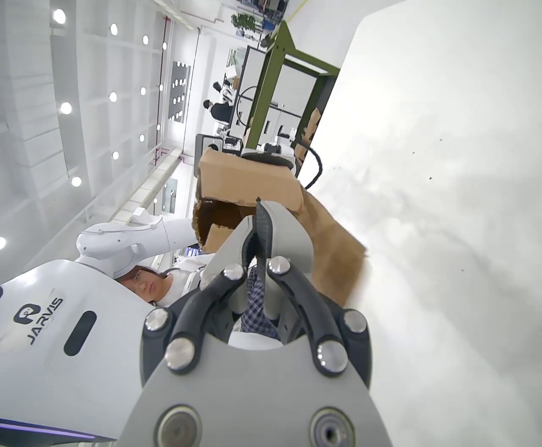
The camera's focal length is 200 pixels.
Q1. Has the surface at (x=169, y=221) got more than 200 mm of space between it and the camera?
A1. Yep.

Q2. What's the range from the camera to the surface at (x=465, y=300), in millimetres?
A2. 199 mm.

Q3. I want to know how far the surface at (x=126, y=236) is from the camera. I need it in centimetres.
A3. 48.8 cm.

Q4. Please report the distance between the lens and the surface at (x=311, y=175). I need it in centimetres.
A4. 60.6 cm.

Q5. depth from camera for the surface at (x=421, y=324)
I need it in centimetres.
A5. 24.0 cm.

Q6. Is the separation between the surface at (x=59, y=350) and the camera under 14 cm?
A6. Nope.

